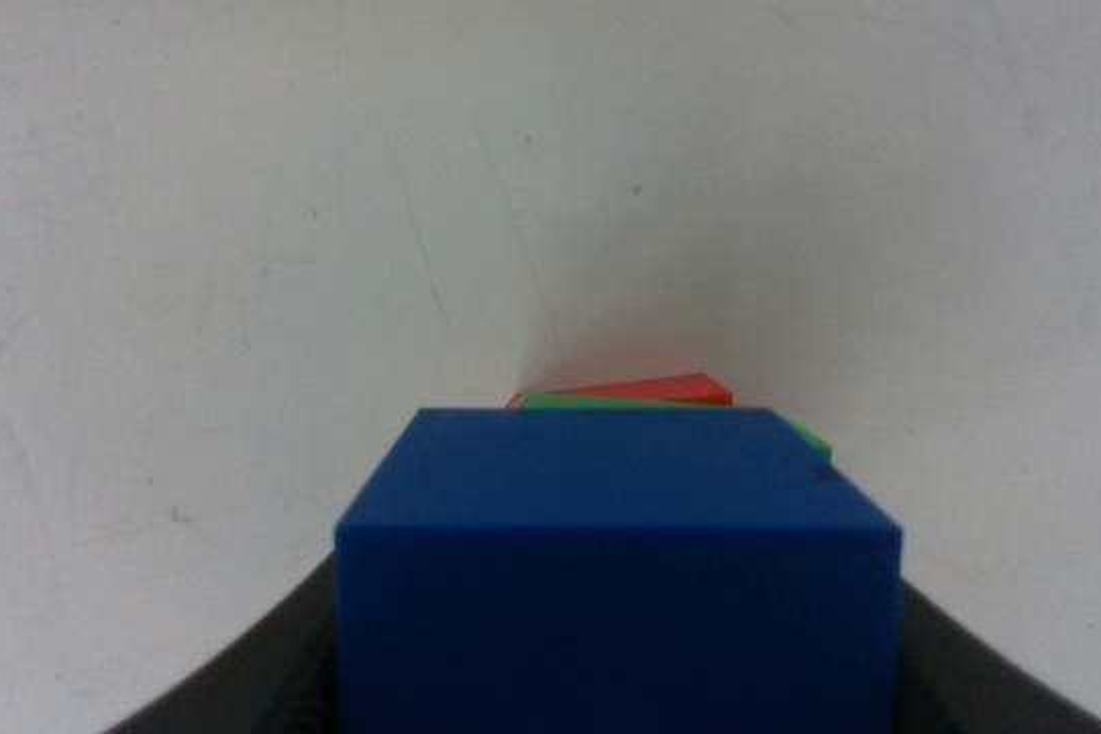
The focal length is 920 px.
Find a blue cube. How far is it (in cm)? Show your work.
Pixel: (618, 567)
Endpoints: (337, 571), (898, 571)
Size in the image = 898 - 337 = 561 px
True size: about 6.0 cm
Distance from the camera = focal length * true size / size in the image = 920 * 6.0 / 561 = 9.8 cm
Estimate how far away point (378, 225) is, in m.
0.239
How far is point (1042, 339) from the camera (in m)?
0.240
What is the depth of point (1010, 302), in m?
0.239
